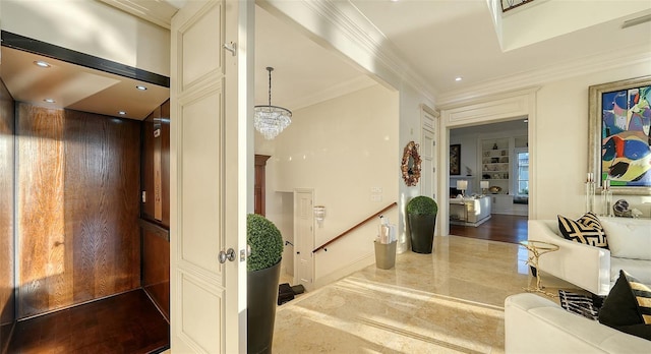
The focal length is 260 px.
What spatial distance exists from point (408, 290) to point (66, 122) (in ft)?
13.7

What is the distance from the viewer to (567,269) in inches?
105

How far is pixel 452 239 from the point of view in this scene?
522cm

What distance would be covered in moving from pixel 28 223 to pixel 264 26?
317 centimetres

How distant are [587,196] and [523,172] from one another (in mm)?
6513

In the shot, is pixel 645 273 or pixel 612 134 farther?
pixel 612 134

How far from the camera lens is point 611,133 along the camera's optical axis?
3699 millimetres

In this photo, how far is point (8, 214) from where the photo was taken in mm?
2285

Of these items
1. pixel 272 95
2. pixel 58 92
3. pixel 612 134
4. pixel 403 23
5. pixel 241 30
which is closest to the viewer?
pixel 241 30

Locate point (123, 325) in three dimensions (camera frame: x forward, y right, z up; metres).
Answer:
(2.52, -1.99, -1.46)

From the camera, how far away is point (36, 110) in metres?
2.61

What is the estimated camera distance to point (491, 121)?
16.0 feet

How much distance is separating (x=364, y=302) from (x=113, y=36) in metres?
3.08

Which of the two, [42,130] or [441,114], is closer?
[42,130]

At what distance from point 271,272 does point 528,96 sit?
5.15 metres

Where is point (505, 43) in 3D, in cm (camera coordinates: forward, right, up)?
(365, 257, 191)

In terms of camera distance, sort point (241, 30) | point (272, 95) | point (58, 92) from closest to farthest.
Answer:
point (241, 30) → point (58, 92) → point (272, 95)

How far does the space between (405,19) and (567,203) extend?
3.84 meters

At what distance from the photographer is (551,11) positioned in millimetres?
3359

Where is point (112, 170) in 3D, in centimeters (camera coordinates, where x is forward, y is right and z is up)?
(311, -259, 8)

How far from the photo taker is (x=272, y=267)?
1667 millimetres

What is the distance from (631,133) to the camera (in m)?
3.57

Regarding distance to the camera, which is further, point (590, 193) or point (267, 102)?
point (267, 102)
